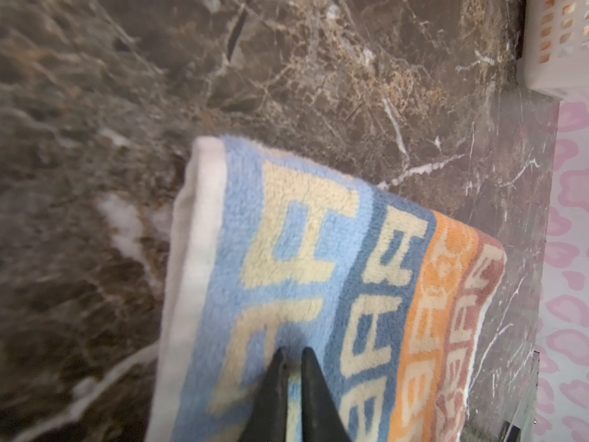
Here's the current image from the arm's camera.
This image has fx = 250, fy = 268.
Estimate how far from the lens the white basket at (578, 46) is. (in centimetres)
22 cm.
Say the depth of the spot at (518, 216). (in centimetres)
32 cm.
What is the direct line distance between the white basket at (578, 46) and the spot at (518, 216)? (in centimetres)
18 cm.
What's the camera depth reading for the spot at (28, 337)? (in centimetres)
5 cm.
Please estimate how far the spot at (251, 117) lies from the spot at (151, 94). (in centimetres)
3 cm.
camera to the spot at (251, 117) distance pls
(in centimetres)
8 cm.
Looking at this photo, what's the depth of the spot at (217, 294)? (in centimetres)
7 cm.
